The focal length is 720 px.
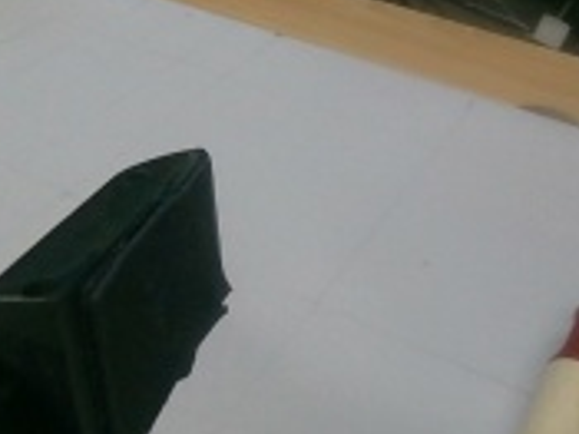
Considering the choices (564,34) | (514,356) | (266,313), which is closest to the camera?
(514,356)

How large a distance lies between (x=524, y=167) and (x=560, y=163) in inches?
0.68

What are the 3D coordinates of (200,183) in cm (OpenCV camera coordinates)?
(-1.1, -0.4, 9.5)

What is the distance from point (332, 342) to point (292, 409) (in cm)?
2.7

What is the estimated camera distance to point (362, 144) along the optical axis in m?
0.33

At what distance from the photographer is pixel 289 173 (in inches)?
12.46

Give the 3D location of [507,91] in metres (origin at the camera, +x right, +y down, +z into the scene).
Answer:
(0.121, -0.070, 0.384)

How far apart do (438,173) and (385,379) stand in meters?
0.11

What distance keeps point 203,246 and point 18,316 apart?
0.03 metres

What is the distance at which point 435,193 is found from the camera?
30.0 cm

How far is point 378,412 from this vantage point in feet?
0.75

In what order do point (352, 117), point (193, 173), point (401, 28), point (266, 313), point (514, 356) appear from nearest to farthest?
point (193, 173), point (514, 356), point (266, 313), point (352, 117), point (401, 28)

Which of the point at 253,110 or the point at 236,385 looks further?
the point at 253,110

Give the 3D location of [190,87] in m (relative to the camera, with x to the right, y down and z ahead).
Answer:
(-0.047, -0.064, 0.369)

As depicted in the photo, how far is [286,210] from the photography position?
0.30 metres

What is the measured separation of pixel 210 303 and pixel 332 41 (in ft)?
1.16

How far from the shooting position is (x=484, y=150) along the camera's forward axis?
1.044ft

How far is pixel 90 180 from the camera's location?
0.32m

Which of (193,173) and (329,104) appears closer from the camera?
(193,173)

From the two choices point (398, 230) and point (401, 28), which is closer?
point (398, 230)

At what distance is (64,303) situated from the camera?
0.07 meters

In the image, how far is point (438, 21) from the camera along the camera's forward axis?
1.459 feet

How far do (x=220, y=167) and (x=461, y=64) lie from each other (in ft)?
0.55
